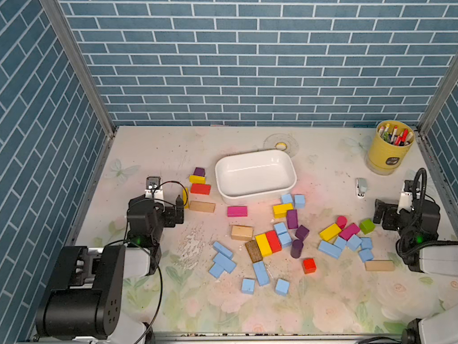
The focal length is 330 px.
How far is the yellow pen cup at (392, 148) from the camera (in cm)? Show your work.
Endpoints: (384, 175), (399, 120)
Actual size: about 18.2 cm
Apparent size = sqrt((399 - 384)^2 + (175 - 120)^2) = 57 px
Depth = focal length * actual size / apparent size = 330 * 18.2 / 57 = 105.4 cm
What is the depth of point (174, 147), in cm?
118.6
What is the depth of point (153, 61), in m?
1.050
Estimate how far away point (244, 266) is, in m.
0.900
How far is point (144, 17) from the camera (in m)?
0.940
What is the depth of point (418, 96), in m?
1.161
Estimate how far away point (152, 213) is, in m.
0.744
